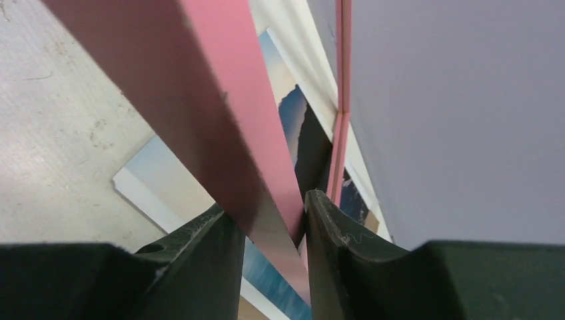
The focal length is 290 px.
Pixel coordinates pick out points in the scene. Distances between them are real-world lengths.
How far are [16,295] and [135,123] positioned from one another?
258 millimetres

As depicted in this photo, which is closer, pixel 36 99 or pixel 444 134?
pixel 36 99

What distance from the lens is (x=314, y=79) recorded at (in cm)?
48.3

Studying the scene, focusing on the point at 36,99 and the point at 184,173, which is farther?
the point at 184,173

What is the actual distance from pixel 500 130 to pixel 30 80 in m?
0.596

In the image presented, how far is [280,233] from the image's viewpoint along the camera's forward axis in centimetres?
11.6

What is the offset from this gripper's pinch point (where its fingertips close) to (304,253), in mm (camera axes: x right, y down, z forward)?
(16, 30, 1)

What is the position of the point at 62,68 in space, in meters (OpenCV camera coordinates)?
(-0.170, -0.071, 0.223)

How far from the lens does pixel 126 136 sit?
0.836 feet

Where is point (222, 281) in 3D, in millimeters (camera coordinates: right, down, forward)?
(-18, 38, 90)

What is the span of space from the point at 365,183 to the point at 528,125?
0.278 metres

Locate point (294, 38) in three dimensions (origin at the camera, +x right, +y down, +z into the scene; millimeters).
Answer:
(22, -190, 451)

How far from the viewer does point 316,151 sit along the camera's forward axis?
1.528ft

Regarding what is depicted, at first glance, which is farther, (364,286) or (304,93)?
(304,93)

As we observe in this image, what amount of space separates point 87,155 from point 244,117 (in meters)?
0.222

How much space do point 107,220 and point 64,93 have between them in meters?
0.106

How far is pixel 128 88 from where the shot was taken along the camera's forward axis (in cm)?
5.6

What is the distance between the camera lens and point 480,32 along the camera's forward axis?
16.19 inches

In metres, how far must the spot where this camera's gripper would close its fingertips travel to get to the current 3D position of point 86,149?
0.176

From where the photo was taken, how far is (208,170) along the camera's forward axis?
8.0 cm

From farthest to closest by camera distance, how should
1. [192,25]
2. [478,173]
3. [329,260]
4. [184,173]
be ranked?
[478,173] → [184,173] → [329,260] → [192,25]

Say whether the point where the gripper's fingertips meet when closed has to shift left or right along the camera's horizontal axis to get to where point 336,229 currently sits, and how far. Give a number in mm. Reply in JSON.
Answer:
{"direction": "right", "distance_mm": 21}

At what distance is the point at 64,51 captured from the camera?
225 millimetres

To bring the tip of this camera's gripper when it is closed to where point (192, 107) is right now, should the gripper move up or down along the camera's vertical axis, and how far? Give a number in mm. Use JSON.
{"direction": "up", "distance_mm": 29}

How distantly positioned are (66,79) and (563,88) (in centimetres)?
58.5

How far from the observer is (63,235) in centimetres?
21.5

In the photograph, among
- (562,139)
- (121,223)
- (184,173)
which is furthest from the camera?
(562,139)
